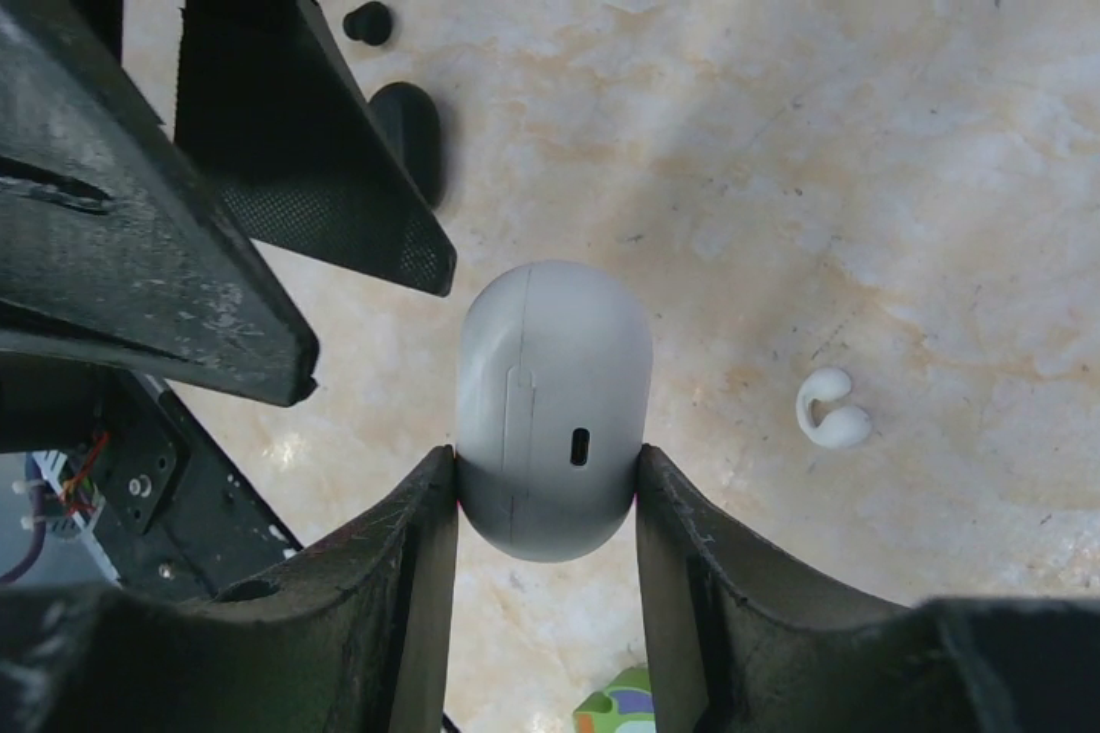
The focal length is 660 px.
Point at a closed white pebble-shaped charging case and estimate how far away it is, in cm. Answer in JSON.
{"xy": [552, 384], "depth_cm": 12.6}
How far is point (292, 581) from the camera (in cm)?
7.6
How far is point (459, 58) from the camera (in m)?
0.313
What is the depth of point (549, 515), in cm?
13.4
